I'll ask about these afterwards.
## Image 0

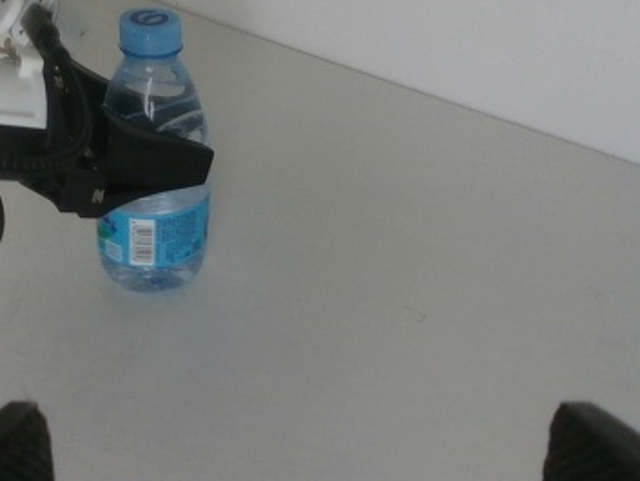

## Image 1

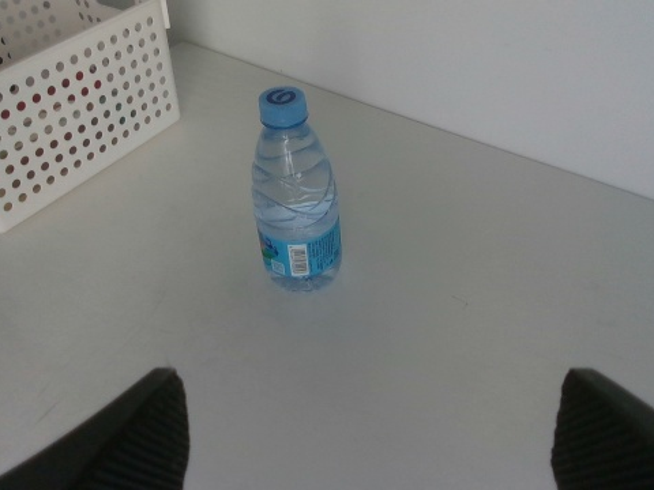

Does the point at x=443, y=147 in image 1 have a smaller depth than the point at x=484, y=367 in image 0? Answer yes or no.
No
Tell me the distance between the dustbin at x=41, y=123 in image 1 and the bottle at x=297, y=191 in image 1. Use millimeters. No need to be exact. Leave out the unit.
269
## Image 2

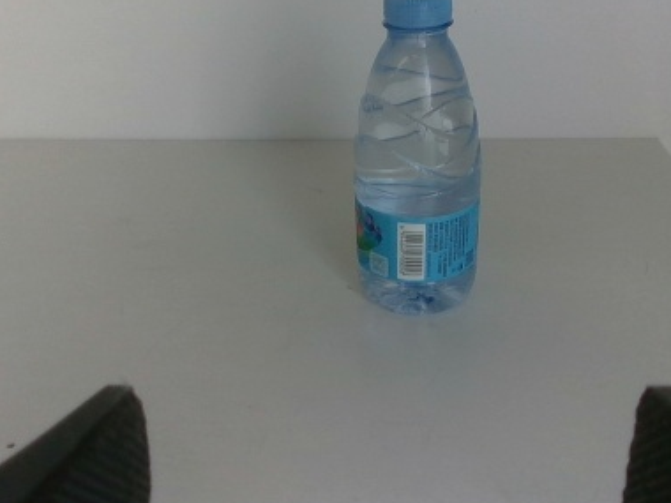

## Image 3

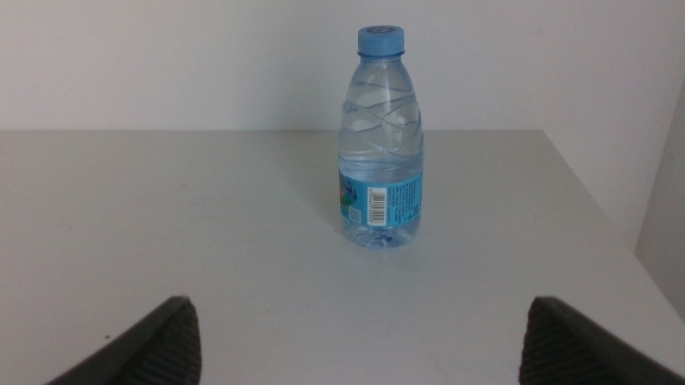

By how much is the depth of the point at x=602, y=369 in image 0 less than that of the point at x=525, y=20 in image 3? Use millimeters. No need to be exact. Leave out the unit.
94
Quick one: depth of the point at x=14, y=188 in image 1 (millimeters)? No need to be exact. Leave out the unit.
553
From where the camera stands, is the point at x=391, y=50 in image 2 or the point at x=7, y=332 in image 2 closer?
point at x=391, y=50 in image 2
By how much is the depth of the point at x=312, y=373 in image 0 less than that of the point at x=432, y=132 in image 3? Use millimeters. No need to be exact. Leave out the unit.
178
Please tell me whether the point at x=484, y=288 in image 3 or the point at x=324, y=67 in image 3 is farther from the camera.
point at x=324, y=67 in image 3
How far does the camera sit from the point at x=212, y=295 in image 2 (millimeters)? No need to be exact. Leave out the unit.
445
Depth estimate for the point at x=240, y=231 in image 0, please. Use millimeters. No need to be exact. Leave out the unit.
538
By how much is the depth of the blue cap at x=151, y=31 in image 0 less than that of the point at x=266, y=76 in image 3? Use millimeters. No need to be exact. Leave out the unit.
211
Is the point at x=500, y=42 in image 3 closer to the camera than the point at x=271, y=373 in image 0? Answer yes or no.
No
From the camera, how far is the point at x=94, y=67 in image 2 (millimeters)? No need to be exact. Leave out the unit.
612
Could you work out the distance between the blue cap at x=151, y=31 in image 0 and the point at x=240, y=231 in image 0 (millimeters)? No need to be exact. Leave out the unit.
178
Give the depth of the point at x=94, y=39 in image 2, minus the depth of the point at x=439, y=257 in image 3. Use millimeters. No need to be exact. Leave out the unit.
188
